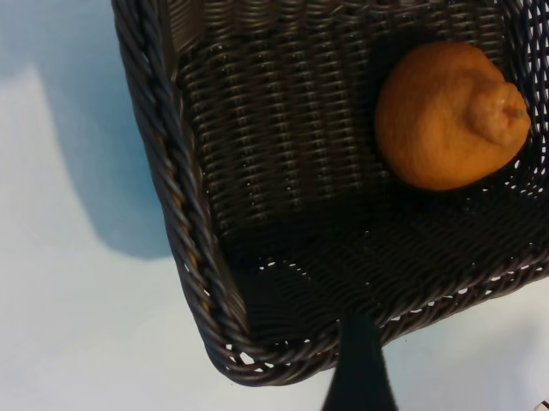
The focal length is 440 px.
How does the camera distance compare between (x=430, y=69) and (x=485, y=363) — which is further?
(x=485, y=363)

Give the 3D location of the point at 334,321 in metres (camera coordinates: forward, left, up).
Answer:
(0.224, -0.027, -0.064)

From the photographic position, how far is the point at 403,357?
366mm

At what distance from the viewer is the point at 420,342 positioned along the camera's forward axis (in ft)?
1.215

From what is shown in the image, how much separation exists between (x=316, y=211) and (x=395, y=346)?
15.0 cm

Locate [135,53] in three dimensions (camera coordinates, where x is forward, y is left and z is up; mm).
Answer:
(178, 58, 57)

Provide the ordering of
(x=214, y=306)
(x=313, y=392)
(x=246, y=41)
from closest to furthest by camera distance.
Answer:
(x=214, y=306) < (x=246, y=41) < (x=313, y=392)

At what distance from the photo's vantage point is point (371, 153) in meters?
0.301

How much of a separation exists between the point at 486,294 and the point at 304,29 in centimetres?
18.8

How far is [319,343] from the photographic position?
0.701 feet

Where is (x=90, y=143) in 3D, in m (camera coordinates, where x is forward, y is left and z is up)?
(0.250, 0.106, 0.029)

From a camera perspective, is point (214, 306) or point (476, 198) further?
point (476, 198)

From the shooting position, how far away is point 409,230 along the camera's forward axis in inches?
11.40

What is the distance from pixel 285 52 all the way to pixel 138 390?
234 mm

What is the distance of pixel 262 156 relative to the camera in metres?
0.275

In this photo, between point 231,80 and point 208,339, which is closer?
point 208,339

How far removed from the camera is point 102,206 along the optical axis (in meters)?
0.259

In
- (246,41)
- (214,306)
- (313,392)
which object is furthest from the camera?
(313,392)

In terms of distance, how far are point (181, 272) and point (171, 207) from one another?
30 mm

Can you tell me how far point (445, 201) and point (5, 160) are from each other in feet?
0.899

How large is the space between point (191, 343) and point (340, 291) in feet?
0.380

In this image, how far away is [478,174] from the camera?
0.276 m

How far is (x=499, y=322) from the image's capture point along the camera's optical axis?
1.319 feet
